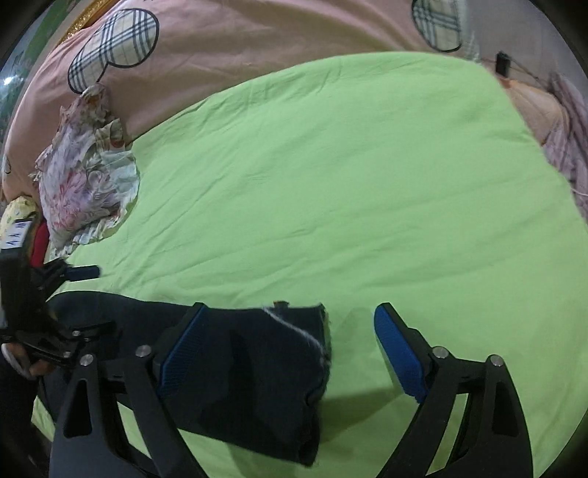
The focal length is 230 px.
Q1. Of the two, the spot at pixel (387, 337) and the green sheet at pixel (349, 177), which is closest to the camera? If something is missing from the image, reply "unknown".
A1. The spot at pixel (387, 337)

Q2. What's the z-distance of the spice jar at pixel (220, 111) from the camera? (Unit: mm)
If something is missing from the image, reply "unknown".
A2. unknown

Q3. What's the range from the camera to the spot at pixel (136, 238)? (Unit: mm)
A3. 254 mm

